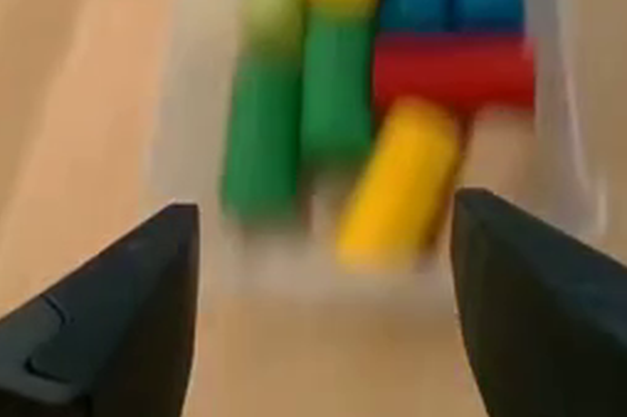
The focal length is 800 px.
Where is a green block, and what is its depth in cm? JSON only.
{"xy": [334, 94], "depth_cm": 31.2}
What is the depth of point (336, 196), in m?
0.322
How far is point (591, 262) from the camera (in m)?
0.080
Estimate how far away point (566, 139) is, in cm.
31.4
